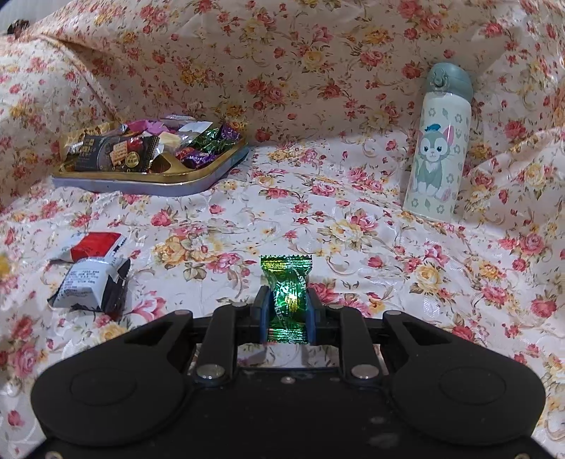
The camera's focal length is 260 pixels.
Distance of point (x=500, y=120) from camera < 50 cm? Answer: Yes.
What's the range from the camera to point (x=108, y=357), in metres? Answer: 0.051 m.
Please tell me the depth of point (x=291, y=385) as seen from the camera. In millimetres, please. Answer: 53 mm.
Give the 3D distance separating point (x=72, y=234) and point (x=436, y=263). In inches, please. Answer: 13.8 in.
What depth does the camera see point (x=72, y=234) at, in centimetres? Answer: 20.4 cm.
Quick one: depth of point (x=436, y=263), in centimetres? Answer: 20.0 cm.
